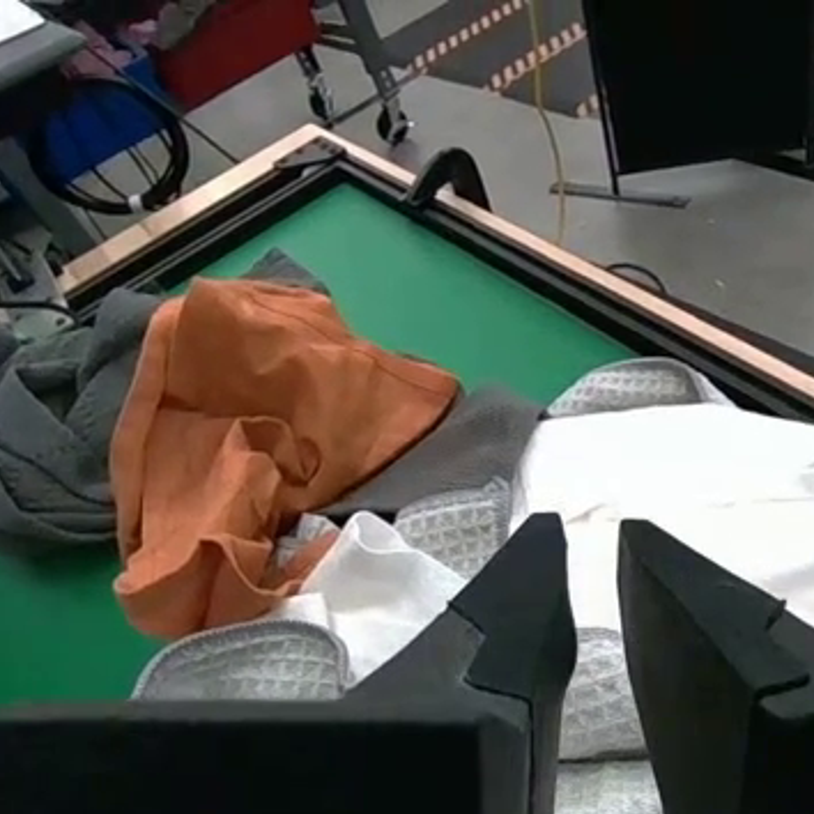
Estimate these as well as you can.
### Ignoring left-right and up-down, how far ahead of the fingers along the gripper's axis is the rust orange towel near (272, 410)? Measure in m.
0.284 metres along the approach axis.

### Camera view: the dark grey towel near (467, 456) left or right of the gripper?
Left, no doubt.

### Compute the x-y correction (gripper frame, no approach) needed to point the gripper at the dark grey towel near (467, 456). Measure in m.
Move 0.037 metres left and 0.090 metres down.

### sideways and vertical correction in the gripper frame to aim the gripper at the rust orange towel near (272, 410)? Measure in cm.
Go 14.5 centimetres left and 8.0 centimetres down.

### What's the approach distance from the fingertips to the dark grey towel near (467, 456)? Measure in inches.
Looks like 9.7 inches.

